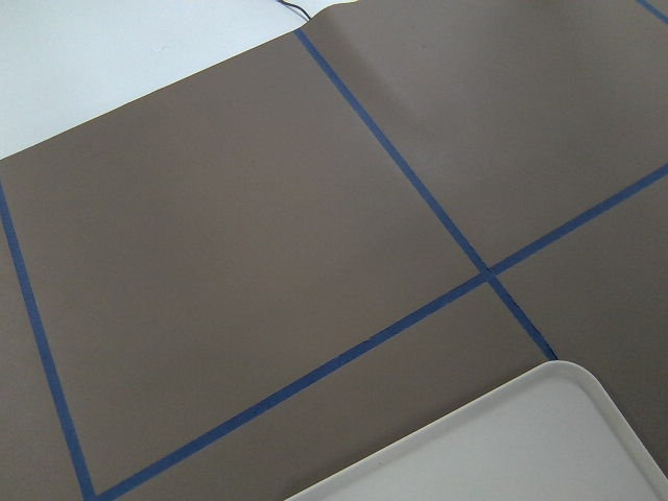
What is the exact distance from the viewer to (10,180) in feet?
1.78

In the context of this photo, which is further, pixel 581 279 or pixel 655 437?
pixel 581 279

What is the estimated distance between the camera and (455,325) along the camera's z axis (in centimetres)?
44.7

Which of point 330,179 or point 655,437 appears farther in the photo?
point 330,179

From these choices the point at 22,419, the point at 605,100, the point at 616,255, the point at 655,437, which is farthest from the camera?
the point at 605,100

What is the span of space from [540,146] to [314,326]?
0.31m

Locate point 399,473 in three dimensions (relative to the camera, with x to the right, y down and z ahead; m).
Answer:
(0.053, 0.179, 0.396)

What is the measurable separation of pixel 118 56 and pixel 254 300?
0.53 meters

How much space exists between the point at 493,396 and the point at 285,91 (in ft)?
1.33

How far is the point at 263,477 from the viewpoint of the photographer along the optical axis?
401 mm

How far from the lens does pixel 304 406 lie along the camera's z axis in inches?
16.68

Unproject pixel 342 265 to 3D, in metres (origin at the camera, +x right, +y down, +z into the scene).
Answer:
(0.008, 0.012, 0.479)

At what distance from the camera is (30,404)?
0.44 metres

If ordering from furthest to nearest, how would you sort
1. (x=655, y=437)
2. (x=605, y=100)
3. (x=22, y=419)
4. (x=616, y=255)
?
(x=605, y=100) > (x=616, y=255) > (x=22, y=419) > (x=655, y=437)

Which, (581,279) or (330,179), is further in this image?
(330,179)

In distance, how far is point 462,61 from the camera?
0.58 m

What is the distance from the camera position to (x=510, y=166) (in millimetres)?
517

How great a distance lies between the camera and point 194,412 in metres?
0.43

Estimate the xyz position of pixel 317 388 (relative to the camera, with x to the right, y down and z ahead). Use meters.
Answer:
(-0.015, 0.120, 0.429)

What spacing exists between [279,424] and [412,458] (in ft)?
0.38

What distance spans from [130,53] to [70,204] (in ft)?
1.18

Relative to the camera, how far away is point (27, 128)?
0.71 metres

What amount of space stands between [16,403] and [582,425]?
0.50 meters
